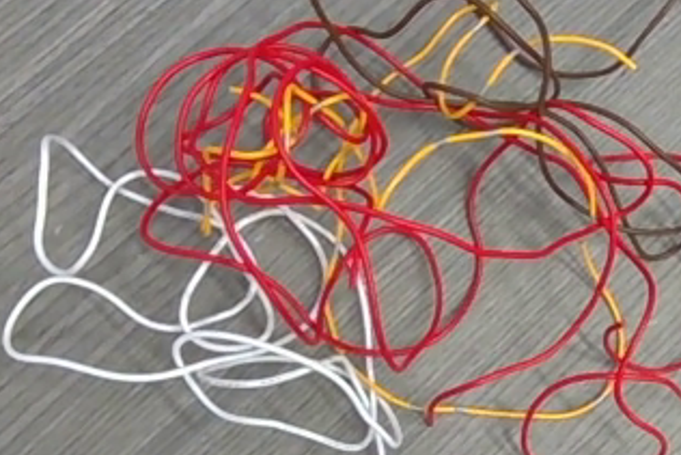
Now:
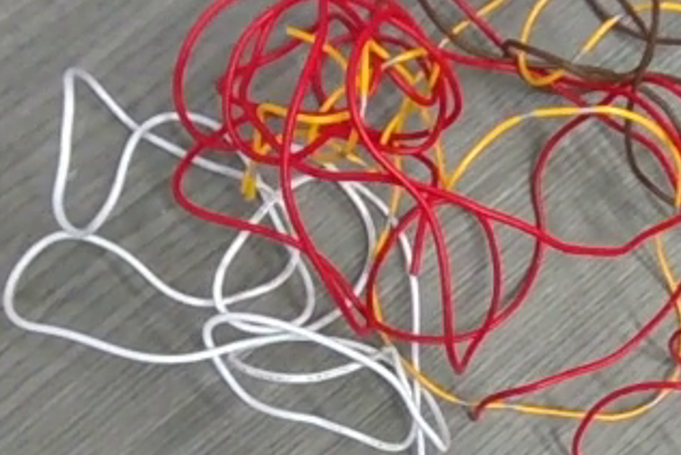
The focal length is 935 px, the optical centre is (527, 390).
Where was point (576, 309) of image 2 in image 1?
[518, 320]
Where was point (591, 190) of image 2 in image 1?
[523, 213]
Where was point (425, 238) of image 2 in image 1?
[367, 258]
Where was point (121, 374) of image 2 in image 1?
[109, 399]
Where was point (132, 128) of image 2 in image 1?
[108, 185]
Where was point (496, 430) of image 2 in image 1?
[452, 434]
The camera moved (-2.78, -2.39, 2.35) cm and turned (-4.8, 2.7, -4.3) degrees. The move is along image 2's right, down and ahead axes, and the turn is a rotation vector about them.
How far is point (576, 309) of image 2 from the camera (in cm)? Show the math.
Same point in image 1: (518, 320)
Lens distortion: small
With the camera's turn undone = (518, 320) rotated by (4.8, -2.7, 4.3) degrees = (482, 238)
Parallax in x = 482 - 576 = -94 px
Pixels from centre = 482 - 527 = -45 px
Depth = (focal length · move right - pixels from centre · move ahead) / parallax = (935 · (-2.78) - (-45) · 2.35) / (-94) = (-2599.3 - (-105.75)) / (-94) = -2493.55 / (-94) = 26.5 cm
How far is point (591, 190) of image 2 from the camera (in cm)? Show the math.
Same point in image 1: (523, 213)
Lens distortion: small
With the camera's turn undone = (523, 213) rotated by (4.8, -2.7, 4.3) degrees = (495, 129)
Parallax in x = 495 - 591 = -96 px
Pixels from centre = 495 - 527 = -32 px
Depth = (focal length · move right - pixels from centre · move ahead) / parallax = (935 · (-2.78) - (-32) · 2.35) / (-96) = (-2599.3 - (-75.2)) / (-96) = -2524.1 / (-96) = 26.3 cm
